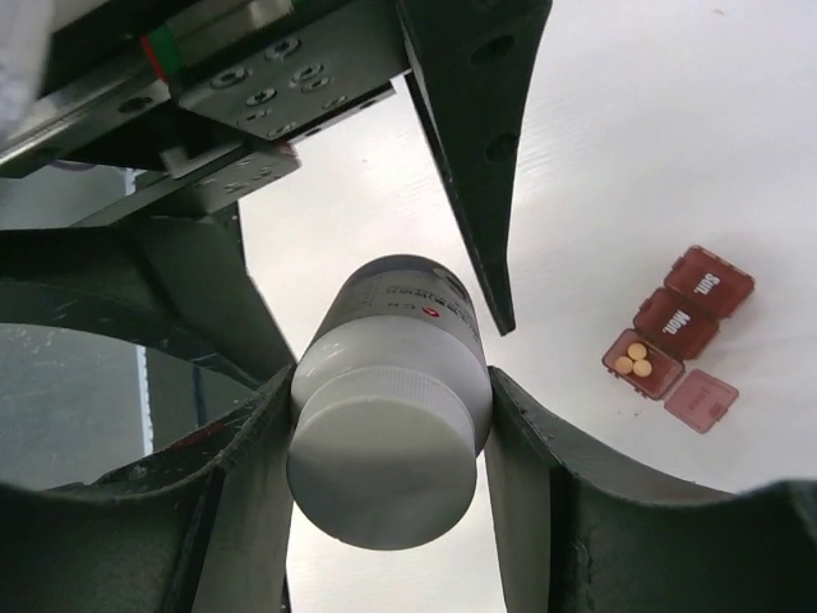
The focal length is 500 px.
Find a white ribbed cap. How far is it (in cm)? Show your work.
Position in the image: (381, 466)
Edge pixels: (289, 458), (474, 458)
Apparent size = 474 − 289 = 185 px
Physical size ≈ 3.7 cm
Distance = focal length × physical size / apparent size = 500 × 3.7 / 185 = 10.0 cm
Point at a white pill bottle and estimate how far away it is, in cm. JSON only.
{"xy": [392, 386], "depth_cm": 9.8}
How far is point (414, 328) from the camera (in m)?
0.115
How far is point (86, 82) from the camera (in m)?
0.082
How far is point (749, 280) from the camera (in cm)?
26.8
